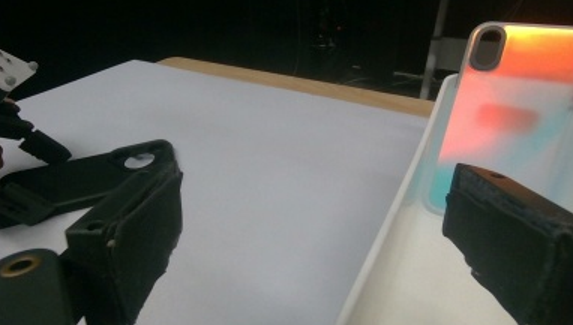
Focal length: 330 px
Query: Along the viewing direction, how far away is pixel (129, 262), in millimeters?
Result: The depth is 67 millimeters.
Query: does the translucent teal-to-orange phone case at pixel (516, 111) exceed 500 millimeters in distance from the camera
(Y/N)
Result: N
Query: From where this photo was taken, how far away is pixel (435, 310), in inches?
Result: The depth is 7.8 inches.
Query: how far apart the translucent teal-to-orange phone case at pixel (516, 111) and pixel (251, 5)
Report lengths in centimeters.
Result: I'd say 145.0 centimeters.
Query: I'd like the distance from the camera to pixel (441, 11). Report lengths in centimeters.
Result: Estimated at 144.9 centimeters.
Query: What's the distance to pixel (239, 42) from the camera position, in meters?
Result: It's 1.599 meters away.
